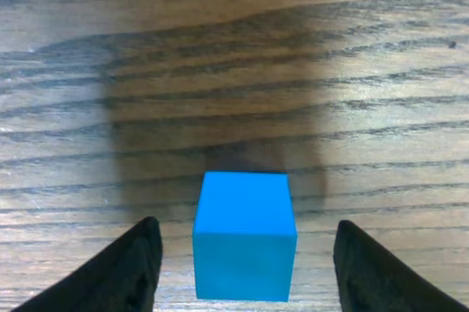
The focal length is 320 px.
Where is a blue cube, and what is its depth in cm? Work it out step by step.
Location: (246, 218)
Endpoints: (192, 235), (297, 237)
Size in the image = sqrt((297 - 192)^2 + (237 - 235)^2) = 105 px
Actual size ≈ 2.6 cm
Distance = focal length * actual size / size in the image = 320 * 2.6 / 105 = 7.9 cm
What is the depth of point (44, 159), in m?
0.099
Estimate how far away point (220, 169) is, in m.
0.101
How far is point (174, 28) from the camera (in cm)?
8.2
